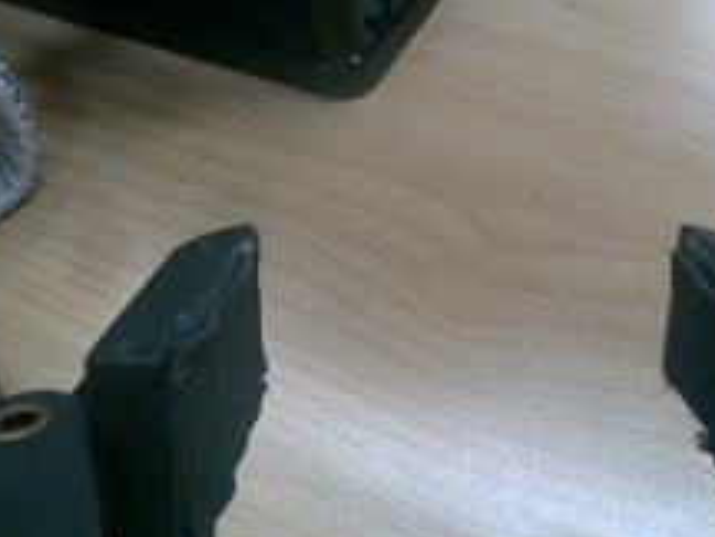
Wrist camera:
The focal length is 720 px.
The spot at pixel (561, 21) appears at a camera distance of 25 centimeters.
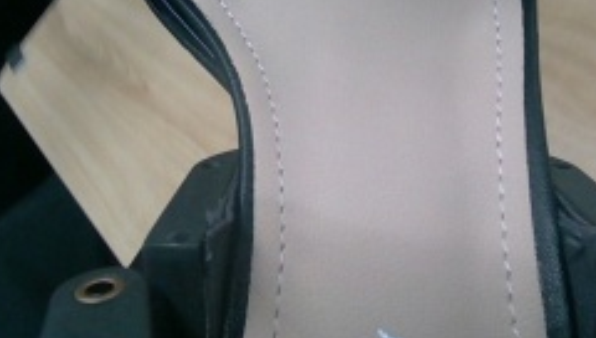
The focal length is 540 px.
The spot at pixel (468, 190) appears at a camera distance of 8 centimeters.
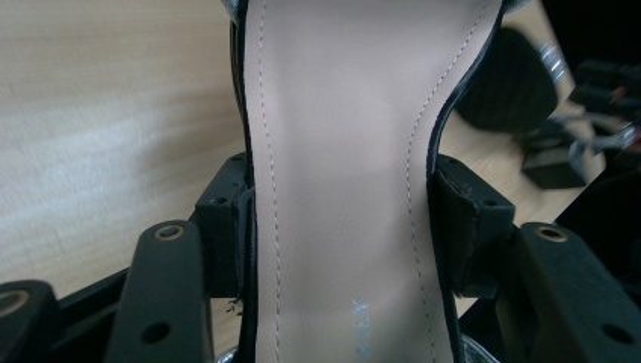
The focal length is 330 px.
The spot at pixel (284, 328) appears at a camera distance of 8 centimeters.
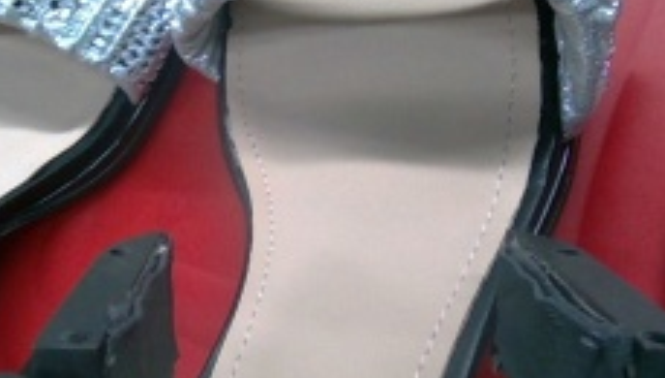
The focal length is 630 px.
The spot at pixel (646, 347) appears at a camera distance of 7 centimeters.
